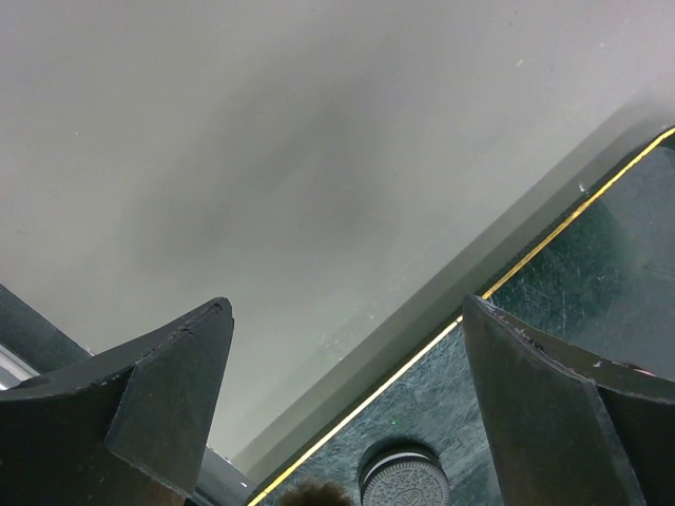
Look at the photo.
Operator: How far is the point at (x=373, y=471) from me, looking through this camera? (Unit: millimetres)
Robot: 207 mm
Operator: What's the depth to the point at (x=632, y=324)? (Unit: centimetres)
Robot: 22 cm
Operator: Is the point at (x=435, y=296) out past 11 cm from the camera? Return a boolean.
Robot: true
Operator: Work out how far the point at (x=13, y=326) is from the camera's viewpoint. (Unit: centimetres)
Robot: 19 cm
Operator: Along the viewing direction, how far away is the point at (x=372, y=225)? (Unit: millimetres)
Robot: 194 mm
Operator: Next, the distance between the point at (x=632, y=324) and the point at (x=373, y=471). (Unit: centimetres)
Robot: 16 cm
